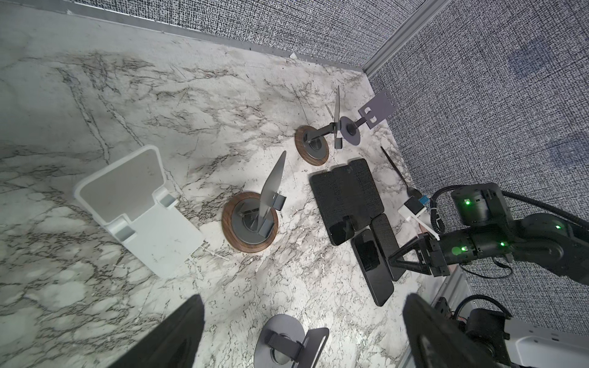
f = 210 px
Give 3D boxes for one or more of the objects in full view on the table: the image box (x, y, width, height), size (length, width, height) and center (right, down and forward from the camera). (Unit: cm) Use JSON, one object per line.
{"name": "white folding phone stand", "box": [74, 145, 130, 133], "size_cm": [9.4, 6.4, 12.1], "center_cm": [-14.4, 3.9, 22.3]}

